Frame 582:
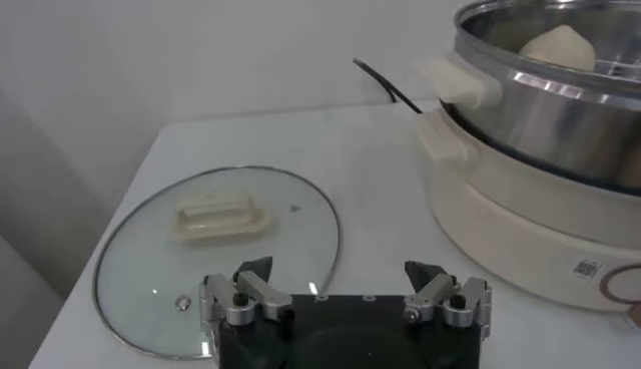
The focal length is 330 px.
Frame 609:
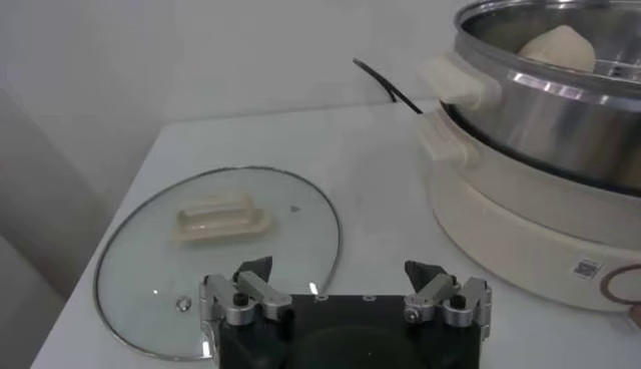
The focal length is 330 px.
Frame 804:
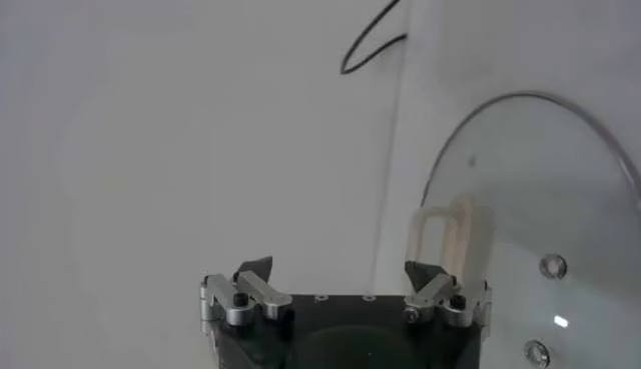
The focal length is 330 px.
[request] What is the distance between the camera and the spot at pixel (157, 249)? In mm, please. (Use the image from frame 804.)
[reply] The spot at pixel (157, 249) has a depth from the camera of 585 millimeters.
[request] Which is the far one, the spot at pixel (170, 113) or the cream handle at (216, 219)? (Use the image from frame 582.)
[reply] Out of the spot at pixel (170, 113) and the cream handle at (216, 219), the one further from the camera is the spot at pixel (170, 113).
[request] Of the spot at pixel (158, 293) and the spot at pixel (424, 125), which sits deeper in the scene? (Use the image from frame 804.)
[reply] Comparing the spot at pixel (424, 125) and the spot at pixel (158, 293), the more distant object is the spot at pixel (158, 293).
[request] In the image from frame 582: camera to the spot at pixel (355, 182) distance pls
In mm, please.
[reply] From the look of it, the spot at pixel (355, 182) is 488 millimeters from the camera.
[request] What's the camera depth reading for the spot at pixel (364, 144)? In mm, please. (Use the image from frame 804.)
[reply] Relative to the camera, the spot at pixel (364, 144) sits at a depth of 600 millimeters.
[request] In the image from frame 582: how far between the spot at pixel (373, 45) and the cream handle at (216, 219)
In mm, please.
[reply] The distance from the spot at pixel (373, 45) to the cream handle at (216, 219) is 427 millimeters.
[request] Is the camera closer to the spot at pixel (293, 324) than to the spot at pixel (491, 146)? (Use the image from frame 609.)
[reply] Yes
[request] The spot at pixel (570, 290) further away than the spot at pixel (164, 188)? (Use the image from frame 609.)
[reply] No
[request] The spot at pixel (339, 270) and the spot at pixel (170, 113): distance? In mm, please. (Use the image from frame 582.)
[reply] The Euclidean distance from the spot at pixel (339, 270) to the spot at pixel (170, 113) measures 462 millimeters.
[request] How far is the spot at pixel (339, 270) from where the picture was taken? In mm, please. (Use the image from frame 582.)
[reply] Seen from the camera, the spot at pixel (339, 270) lies at a depth of 373 millimeters.
